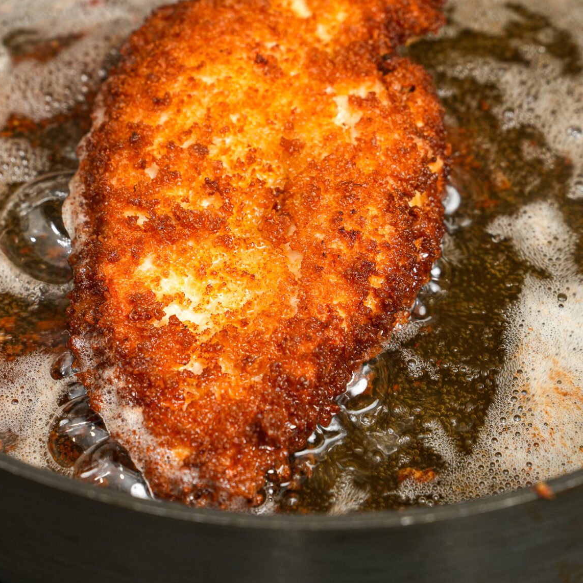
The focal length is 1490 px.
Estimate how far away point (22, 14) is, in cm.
51.1
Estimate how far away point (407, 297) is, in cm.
41.8
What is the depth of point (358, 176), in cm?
42.9
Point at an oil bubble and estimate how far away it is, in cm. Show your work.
Location: (38, 229)
Endpoints: (38, 178), (40, 279)
Span in the image = √((40 − 38)² + (279 − 178)²) = 101 px
Actual span ≈ 3.0 cm
Depth = focal length × actual span ÷ span in the image = 1490 × 3.0 ÷ 101 = 44.3 cm
